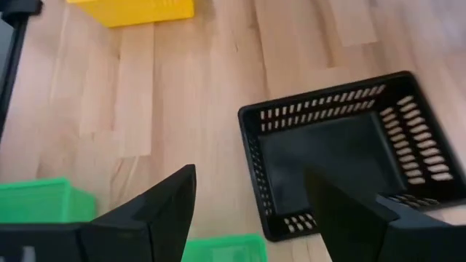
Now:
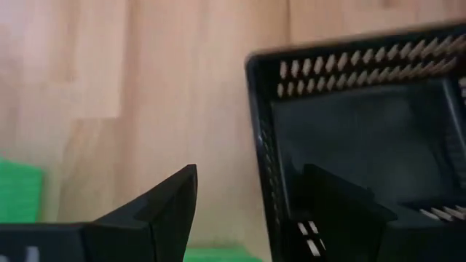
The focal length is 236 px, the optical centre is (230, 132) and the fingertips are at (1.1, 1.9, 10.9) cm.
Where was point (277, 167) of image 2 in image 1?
[267, 185]
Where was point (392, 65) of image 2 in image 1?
[333, 107]
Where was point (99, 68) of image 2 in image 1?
[134, 121]
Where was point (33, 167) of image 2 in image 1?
[91, 194]
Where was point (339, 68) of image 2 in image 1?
[298, 111]
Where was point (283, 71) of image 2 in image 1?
[263, 116]
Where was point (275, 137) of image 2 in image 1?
[263, 160]
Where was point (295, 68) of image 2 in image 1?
[270, 114]
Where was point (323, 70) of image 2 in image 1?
[288, 113]
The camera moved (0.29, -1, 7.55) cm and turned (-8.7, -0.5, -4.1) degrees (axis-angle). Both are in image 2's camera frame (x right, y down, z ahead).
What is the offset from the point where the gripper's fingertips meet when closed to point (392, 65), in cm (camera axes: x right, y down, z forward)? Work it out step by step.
Same point in image 1: (333, 107)
Lens distortion: small
Without the rotation = (333, 107) rotated by (8.7, 0.5, 4.1) degrees = (341, 78)
Shift in x = 341 − 392 = -51 px
Pixels from centre = 341 − 230 = 111 px
Depth = (focal length × move right − pixels from centre × move ahead) / shift = (236 × 0.29 − 111 × 7.55) / (-51) = (68.44 − 838.05) / (-51) = -769.61 / (-51) = 15.1 cm
Right of the camera ≈ 10.5 cm
Down from the camera ≈ -4.4 cm
From the fingertips = (right, down, depth) − fingertips = (10.5, -4.4, 15.1) − (1.1, 1.9, 10.9) = (9.4, -6.3, 4.2) cm
If I closed now, would that point be between the fingertips? no
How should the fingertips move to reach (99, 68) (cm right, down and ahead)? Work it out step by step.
Same point in image 1: (134, 121)
Lens distortion: small
Without the rotation = (134, 121) rotated by (8.7, 0.5, 4.1) degrees = (137, 78)
Shift in x = 137 − 99 = 38 px
Pixels from centre = 137 − 230 = -93 px
Depth = (focal length × move right − pixels from centre × move ahead) / shift = (236 × 0.29 − (-93) × 7.55) / 38 = (68.44 − (-702.15)) / 38 = 770.59 / 38 = 20.3 cm
Right of the camera ≈ -11.4 cm
Down from the camera ≈ -5.6 cm
From the fingertips = (right, down, depth) − fingertips = (-11.4, -5.6, 20.3) − (1.1, 1.9, 10.9) = (-12.5, -7.5, 9.4) cm
If I closed now, would that point be between the fingertips? no
